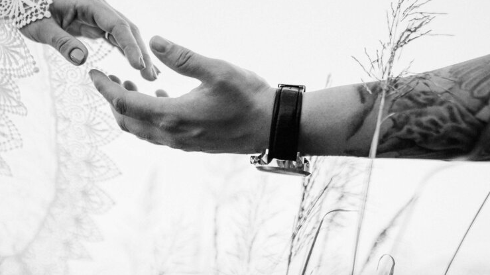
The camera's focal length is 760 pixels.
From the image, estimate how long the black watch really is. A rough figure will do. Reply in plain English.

The longest measurement of the black watch is around 0.07 m.

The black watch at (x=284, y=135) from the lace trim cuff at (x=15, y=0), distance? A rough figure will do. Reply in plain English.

The distance of the black watch at (x=284, y=135) from the lace trim cuff at (x=15, y=0) is about 0.32 m.

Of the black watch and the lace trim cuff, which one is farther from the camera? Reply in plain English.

Depth comparison of the lace trim cuff and the black watch: the farther is the lace trim cuff.

